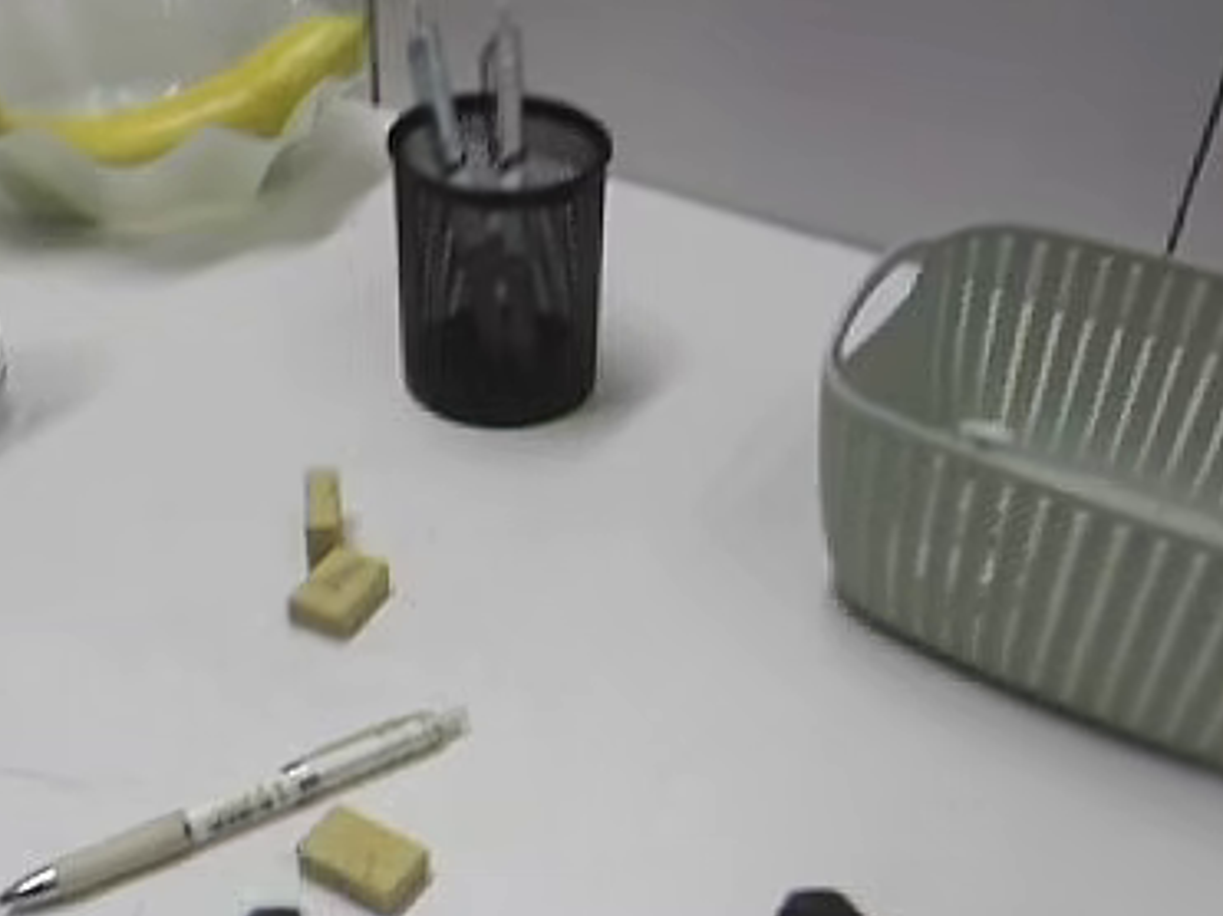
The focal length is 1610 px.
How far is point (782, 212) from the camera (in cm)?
74.9
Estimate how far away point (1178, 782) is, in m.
0.495
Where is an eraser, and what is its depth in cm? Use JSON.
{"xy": [357, 858], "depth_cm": 44.8}
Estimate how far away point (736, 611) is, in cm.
54.7
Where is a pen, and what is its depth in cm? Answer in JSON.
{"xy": [238, 812], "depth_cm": 46.5}
